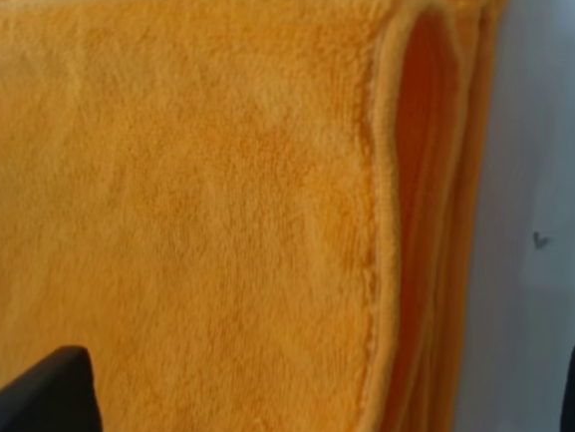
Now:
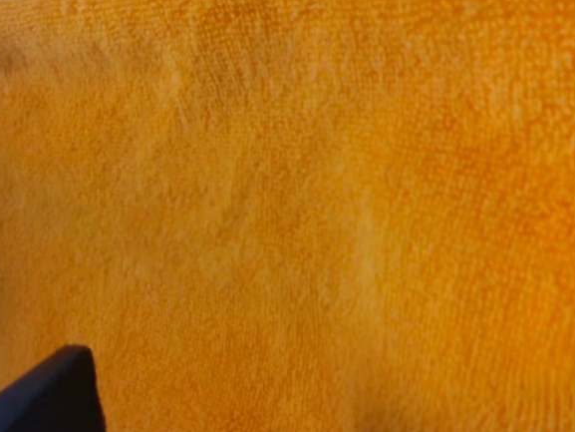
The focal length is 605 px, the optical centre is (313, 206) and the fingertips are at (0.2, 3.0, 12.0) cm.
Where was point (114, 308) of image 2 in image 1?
[44, 265]
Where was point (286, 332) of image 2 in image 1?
[156, 276]
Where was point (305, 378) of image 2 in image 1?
[167, 309]
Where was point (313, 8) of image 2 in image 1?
[150, 34]
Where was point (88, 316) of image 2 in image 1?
[26, 272]
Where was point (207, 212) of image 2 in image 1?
[100, 186]
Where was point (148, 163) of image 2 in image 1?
[61, 148]
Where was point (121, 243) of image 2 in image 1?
[47, 213]
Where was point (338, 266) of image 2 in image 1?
[187, 223]
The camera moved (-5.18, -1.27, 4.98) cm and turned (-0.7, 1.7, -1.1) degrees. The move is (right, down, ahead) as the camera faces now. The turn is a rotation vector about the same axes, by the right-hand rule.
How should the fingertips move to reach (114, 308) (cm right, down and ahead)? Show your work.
In image 1: (44, 265)
Lens distortion: small
With the camera's turn undone = (44, 265) rotated by (0.7, -1.7, 1.1) degrees = (21, 253)
Disparity in x = 21 − 114 = -93 px
Pixels from centre = 21 − 313 = -292 px
Depth = (focal length × move right − pixels from centre × move ahead) / disparity = (605 × (-5.18) − (-292) × 4.98) / (-93) = (-3133.9 − (-1454.16)) / (-93) = -1679.74 / (-93) = 18.1 cm
Right of the camera = (x − centre x) × depth / focal length = (114 − 313) × 18.1 / 605 = -6.0 cm
Down from the camera = (y − centre y) × depth / focal length = (308 − 206) × 18.1 / 605 = 3.1 cm
From the fingertips = (right, down, depth) − fingertips = (-6.0, 3.1, 18.1) − (0.2, 3.0, 12.0) = (-6.2, 0.1, 6.1) cm
Between the fingers? no
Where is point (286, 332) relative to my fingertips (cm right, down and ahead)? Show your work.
In image 1: (156, 276)
Lens distortion: small
With the camera's turn undone = (156, 276) rotated by (0.7, -1.7, 1.1) degrees = (136, 266)
Disparity in x = 136 − 286 = -150 px
Pixels from centre = 136 − 313 = -177 px
Depth = (focal length × move right − pixels from centre × move ahead) / disparity = (605 × (-5.18) − (-177) × 4.98) / (-150) = (-3133.9 − (-881.46)) / (-150) = -2252.44 / (-150) = 15.0 cm
Right of the camera = (x − centre x) × depth / focal length = (286 − 313) × 15.0 / 605 = -0.7 cm
Down from the camera = (y − centre y) × depth / focal length = (332 − 206) × 15.0 / 605 = 3.1 cm
From the fingertips = (right, down, depth) − fingertips = (-0.7, 3.1, 15.0) − (0.2, 3.0, 12.0) = (-0.9, 0.1, 3.0) cm
Between the fingers? no
